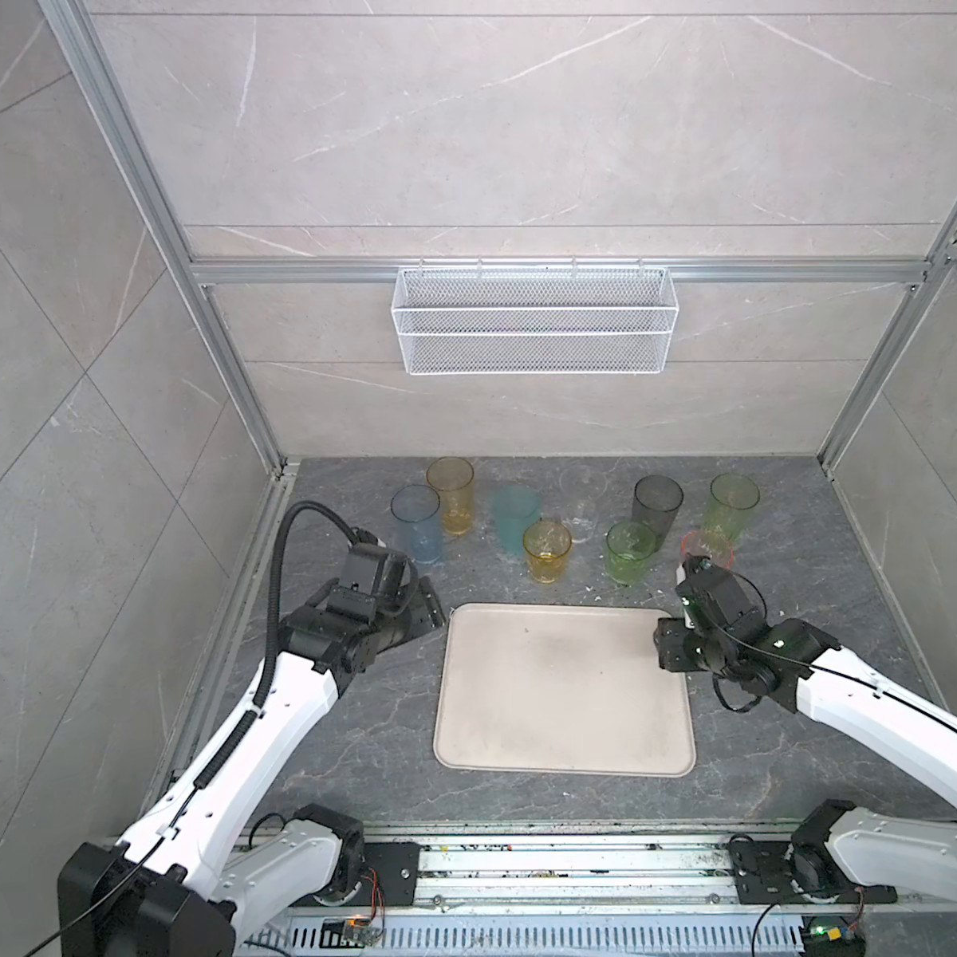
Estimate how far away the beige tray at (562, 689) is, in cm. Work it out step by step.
True span: about 39.3 cm
Edges: (437, 689), (687, 689)
Apparent span = 687 - 437 = 250 px
Focal length: about 580 px
Distance = focal length * true span / apparent span = 580 * 39.3 / 250 = 91.2 cm
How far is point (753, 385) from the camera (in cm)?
114.1
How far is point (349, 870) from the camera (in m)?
0.66
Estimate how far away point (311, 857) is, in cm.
60.0
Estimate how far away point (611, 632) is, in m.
1.00
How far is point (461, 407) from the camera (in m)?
1.18
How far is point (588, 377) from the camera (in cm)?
111.9
